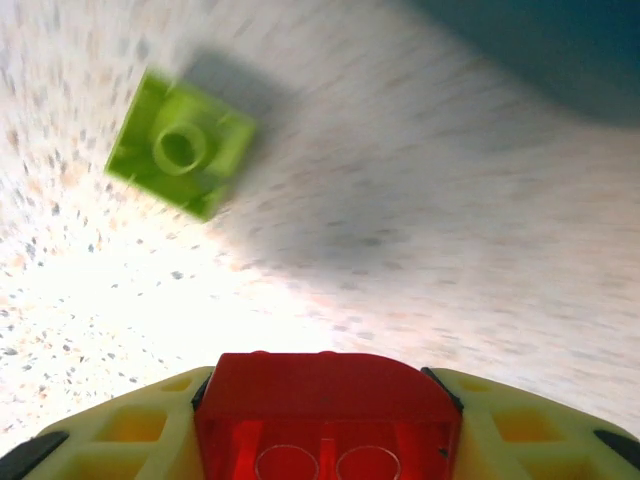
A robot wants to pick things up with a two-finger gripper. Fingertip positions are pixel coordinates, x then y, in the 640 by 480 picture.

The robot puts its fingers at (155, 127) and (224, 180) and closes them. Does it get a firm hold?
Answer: No

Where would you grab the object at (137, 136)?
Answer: [[113, 107], [274, 188]]

